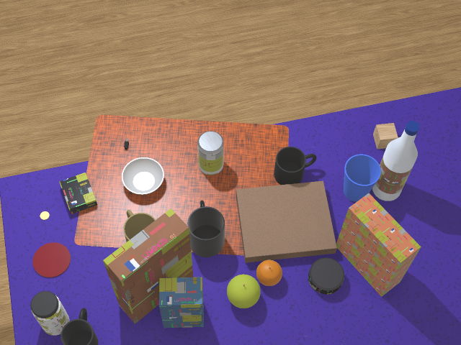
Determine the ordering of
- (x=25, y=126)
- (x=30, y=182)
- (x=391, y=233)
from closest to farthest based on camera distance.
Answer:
1. (x=391, y=233)
2. (x=30, y=182)
3. (x=25, y=126)

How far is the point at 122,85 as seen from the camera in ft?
9.345

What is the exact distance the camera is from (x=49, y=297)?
163.3cm

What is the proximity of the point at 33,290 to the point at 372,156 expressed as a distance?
0.942 metres

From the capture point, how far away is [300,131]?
2.017m

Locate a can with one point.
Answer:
[210,152]

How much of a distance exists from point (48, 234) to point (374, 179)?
83.5 cm

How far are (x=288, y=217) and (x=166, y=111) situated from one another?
3.531 ft

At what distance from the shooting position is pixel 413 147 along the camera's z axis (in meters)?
1.731

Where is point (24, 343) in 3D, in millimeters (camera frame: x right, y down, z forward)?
(-481, 401, 1721)

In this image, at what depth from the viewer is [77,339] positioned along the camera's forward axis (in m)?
1.723

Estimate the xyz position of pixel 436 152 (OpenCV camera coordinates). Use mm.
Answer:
(556, -54, 1990)

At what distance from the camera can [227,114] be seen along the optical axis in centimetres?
278.8

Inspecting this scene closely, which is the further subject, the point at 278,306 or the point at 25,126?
the point at 25,126

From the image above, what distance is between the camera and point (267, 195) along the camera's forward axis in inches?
74.05

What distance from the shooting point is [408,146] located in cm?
172.1

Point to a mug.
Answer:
(206, 228)

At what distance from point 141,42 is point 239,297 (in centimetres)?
152.7

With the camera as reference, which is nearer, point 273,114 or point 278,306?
point 278,306
